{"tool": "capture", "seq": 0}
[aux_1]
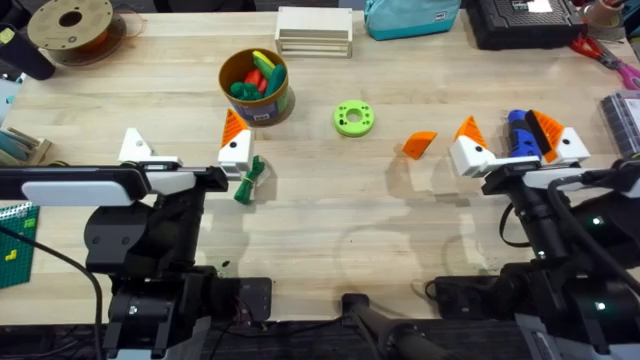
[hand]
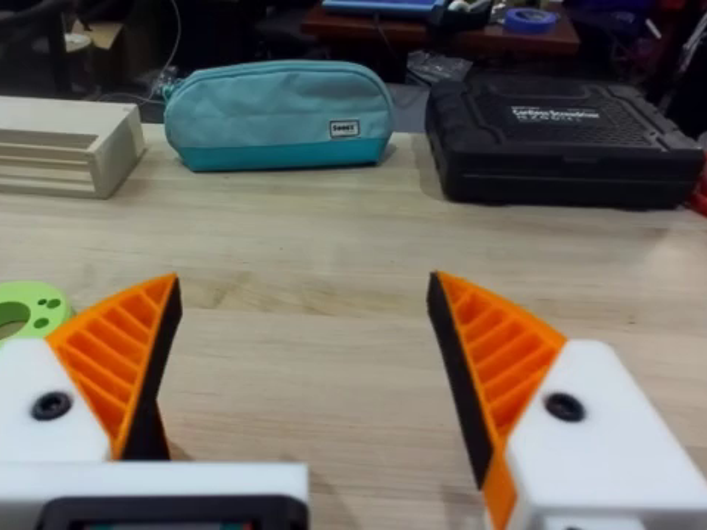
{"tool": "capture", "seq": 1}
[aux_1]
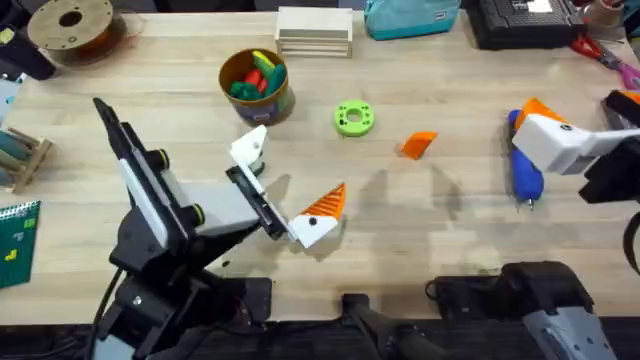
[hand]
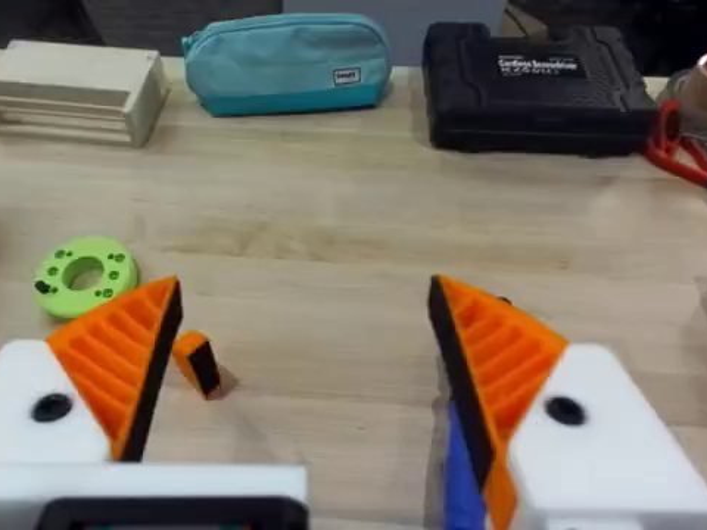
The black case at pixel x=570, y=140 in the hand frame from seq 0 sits 485 millimetres from the camera.
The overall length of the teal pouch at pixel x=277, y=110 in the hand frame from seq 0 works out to 237 millimetres.
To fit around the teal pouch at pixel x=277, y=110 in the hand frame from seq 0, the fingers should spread 106 millimetres.
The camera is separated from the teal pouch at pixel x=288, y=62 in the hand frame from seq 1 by 603 millimetres.
